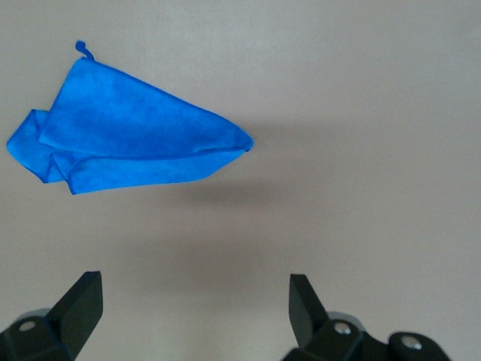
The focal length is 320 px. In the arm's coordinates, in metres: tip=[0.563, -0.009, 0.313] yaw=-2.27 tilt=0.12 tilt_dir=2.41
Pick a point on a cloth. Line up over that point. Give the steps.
Cloth: pixel (112, 132)
Where the gripper would land: (210, 155)
Offset right in the image ≈ -0.141 m
Offset up in the image ≈ 0.034 m
Image right, in the arm's axes = (cos(yaw), sin(yaw)) = (cos(-2.27), sin(-2.27)) = (-0.644, -0.765)
Image up, in the arm's axes = (-sin(yaw), cos(yaw)) = (0.765, -0.644)
Move = offset right * image right + offset up * image up = -0.141 * (-0.644, -0.765) + 0.034 * (0.765, -0.644) = (0.117, 0.086) m
Target = tip + move = (0.563, -0.009) + (0.117, 0.086) = (0.680, 0.077) m
Length of the move = sqrt(0.117^2 + 0.086^2) = 0.145 m
Lined up before moving (within 0.02 m)? 0.145 >= 0.02, so no
